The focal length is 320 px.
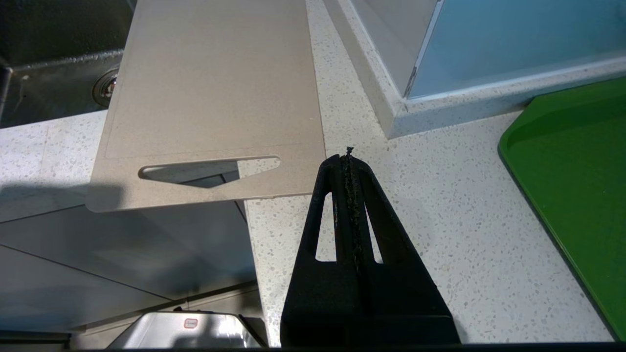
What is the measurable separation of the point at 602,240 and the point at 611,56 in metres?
0.213

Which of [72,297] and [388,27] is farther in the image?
[72,297]

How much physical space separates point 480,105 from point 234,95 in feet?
0.929

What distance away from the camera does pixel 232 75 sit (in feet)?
1.297

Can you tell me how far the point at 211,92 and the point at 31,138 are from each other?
0.681 feet

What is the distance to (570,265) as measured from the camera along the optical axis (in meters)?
0.289

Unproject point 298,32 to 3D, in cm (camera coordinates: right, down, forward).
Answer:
(-2.3, -20.4, 43.3)

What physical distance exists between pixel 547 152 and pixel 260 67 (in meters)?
0.354

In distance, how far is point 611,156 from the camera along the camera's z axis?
34.8 cm

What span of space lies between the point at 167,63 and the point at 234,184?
0.205 metres

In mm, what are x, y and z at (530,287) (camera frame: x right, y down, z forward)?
(194, 98, 279)

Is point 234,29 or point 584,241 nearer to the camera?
point 584,241

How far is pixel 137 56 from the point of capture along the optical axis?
0.408 meters

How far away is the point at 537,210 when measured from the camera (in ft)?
1.010

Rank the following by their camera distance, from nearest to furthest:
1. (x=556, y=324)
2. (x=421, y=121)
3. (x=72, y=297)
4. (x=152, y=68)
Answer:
(x=556, y=324) < (x=421, y=121) < (x=152, y=68) < (x=72, y=297)

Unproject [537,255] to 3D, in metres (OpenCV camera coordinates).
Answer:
(0.210, 0.072, 0.293)

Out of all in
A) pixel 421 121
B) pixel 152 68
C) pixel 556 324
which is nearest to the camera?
pixel 556 324

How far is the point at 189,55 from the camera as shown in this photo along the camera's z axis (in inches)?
16.14

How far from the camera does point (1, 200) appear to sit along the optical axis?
32.2 centimetres

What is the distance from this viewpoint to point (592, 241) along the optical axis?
0.978ft

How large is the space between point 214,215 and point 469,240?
365mm

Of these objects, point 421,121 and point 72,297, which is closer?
point 421,121

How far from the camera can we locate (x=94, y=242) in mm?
480
